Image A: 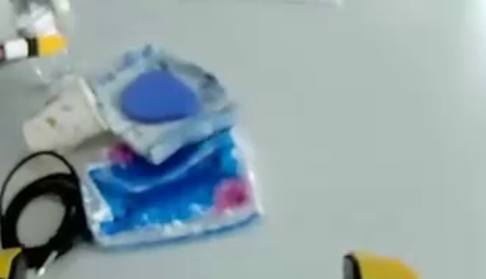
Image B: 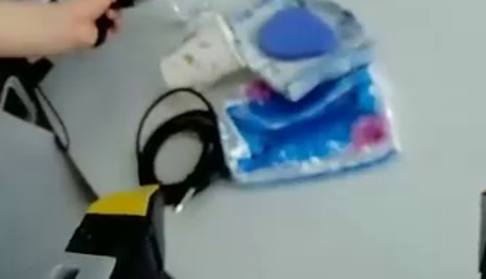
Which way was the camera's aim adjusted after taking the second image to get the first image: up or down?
up
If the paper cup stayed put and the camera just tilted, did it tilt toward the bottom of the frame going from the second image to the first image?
no
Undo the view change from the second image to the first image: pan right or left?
left
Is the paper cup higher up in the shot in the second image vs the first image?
yes
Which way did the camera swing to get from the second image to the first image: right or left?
right
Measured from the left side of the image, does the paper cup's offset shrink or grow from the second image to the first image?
shrink
